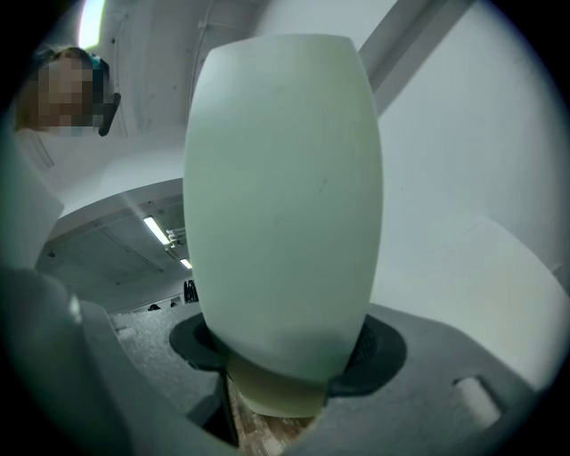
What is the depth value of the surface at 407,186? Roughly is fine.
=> Around 17 in.
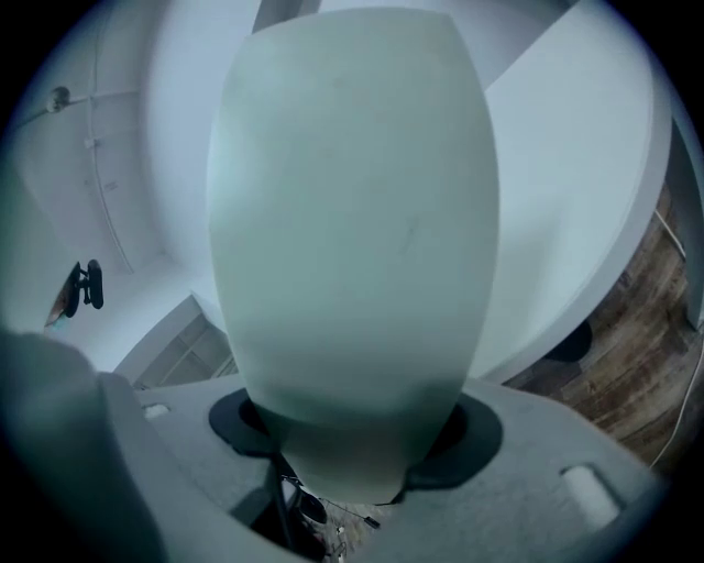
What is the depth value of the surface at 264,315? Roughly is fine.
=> Around 2 in.
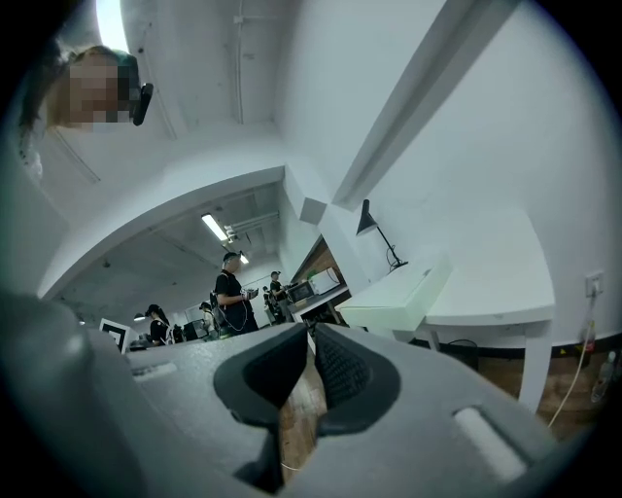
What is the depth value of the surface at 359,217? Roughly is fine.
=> Around 50 in.
